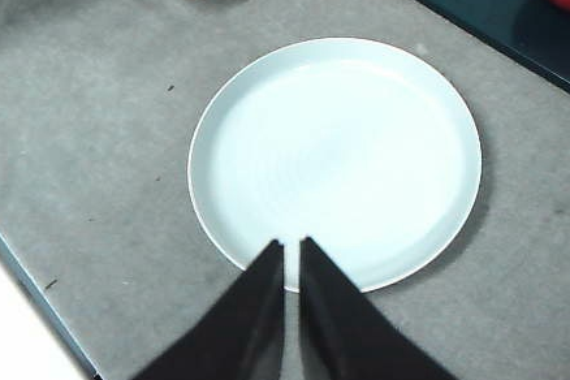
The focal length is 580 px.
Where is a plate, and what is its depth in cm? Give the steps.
Pixel: (337, 141)
Endpoints: (189, 164), (480, 164)
Apparent size = 480 − 189 = 291 px
Real size ≈ 18.5 cm
Depth = focal length × real size ÷ apparent size = 580 × 18.5 ÷ 291 = 36.9 cm
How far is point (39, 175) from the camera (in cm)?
41.9
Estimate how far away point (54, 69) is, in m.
0.473
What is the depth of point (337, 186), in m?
0.377
